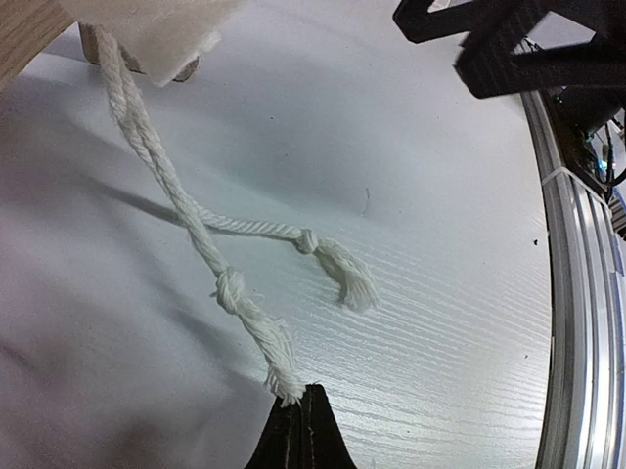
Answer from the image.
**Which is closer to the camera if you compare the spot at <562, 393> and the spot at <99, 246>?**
the spot at <99, 246>

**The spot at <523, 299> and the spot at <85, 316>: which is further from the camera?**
the spot at <523, 299>

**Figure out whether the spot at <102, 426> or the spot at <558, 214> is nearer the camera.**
the spot at <102, 426>

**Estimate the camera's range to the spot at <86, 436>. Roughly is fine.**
9 cm

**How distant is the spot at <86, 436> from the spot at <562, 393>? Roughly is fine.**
25 cm

